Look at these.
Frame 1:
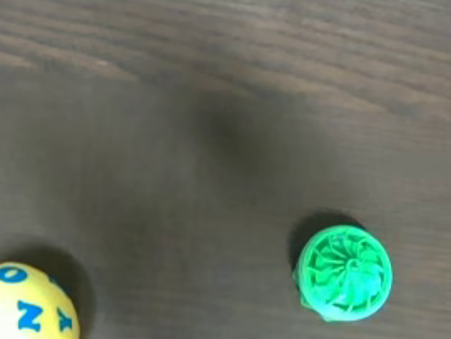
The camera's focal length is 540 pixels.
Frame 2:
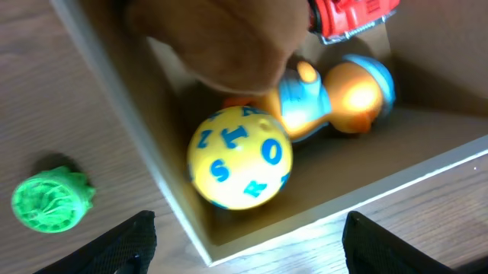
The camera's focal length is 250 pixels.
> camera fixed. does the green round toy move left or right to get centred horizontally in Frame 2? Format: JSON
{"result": "right"}
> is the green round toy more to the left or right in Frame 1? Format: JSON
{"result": "right"}
